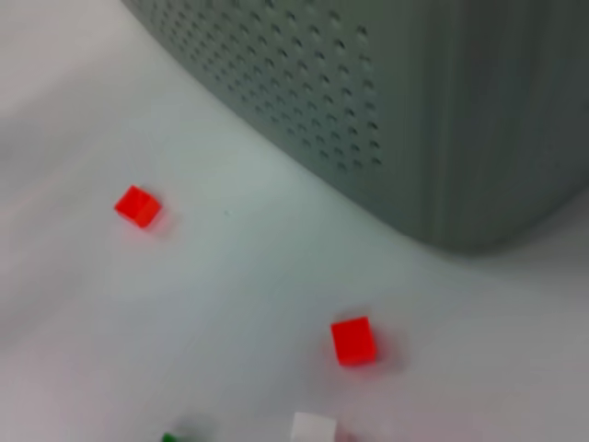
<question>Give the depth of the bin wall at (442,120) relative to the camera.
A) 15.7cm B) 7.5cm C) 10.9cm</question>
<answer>A)</answer>
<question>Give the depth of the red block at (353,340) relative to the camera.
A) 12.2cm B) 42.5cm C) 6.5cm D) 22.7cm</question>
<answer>D)</answer>
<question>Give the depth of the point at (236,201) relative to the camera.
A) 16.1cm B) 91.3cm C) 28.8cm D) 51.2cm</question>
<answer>C)</answer>
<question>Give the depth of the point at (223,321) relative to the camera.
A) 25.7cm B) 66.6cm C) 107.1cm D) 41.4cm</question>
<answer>A)</answer>
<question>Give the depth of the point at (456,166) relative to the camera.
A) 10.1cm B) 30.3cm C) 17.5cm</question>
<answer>C)</answer>
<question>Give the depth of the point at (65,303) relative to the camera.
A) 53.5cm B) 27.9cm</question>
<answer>B)</answer>
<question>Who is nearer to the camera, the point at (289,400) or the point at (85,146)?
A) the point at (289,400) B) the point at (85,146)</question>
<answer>A)</answer>
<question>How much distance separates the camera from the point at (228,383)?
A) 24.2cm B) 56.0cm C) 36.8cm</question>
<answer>A)</answer>
